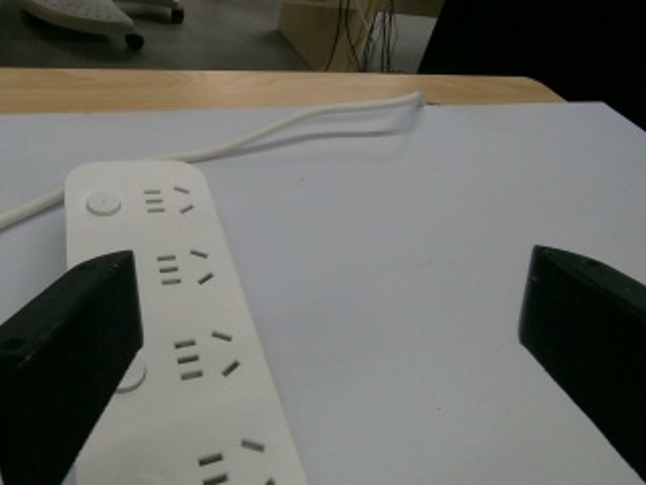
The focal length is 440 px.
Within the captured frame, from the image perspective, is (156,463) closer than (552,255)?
No

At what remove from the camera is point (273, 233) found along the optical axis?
0.257 meters

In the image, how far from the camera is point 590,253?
0.337 metres

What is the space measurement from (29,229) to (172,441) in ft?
0.459

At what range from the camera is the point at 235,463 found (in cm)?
13.7

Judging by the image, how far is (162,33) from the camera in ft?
5.797

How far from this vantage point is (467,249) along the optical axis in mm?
299

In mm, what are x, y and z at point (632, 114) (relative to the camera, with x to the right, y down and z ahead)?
(672, -280, 1012)

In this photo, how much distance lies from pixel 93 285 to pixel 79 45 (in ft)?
6.012

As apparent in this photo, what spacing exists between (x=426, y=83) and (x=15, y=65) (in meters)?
1.435

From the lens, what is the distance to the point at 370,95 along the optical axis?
1.498 feet

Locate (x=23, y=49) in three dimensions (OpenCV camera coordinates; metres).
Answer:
(-1.026, -0.661, 1.406)

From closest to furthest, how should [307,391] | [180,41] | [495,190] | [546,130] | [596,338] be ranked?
[596,338] < [307,391] < [495,190] < [546,130] < [180,41]

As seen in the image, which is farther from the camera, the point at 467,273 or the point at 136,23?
the point at 136,23

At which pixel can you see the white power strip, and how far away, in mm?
(180, 334), 161 mm

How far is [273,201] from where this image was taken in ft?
0.906

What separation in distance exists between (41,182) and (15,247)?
0.049 meters

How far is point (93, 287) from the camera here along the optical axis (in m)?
0.076
